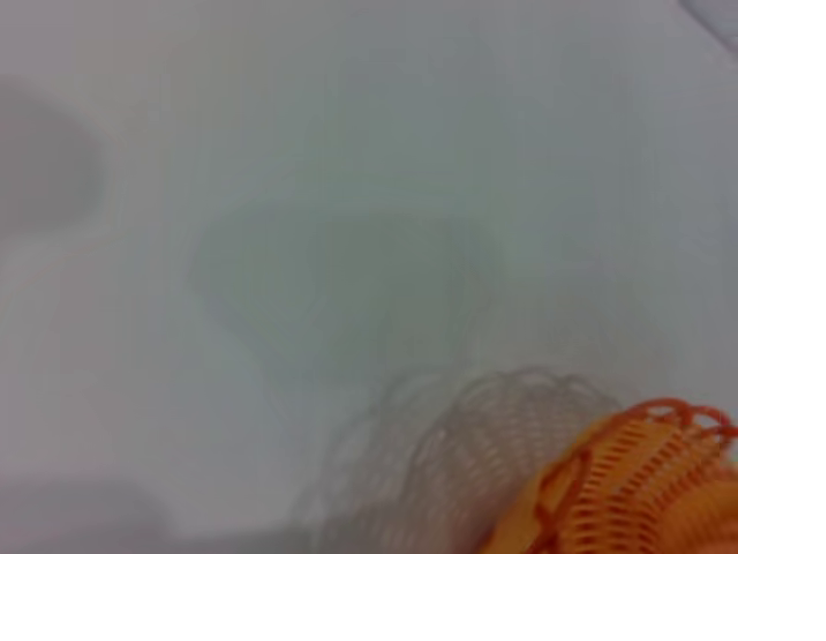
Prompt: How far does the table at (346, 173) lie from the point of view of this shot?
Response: The depth is 25.7cm.

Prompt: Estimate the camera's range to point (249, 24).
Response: 24.1cm, roughly.

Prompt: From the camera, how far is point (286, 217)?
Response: It's about 23.6cm away.

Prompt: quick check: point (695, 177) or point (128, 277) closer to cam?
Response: Closer: point (128, 277)

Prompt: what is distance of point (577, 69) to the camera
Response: The camera is 36.7cm from point (577, 69).

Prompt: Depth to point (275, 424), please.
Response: Looks like 21.5cm.

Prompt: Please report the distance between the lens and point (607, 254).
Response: Approximately 34.6cm.

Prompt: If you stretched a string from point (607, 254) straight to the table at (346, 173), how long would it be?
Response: About 15.6cm.

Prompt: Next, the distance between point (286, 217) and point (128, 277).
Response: It comes to 6.0cm.

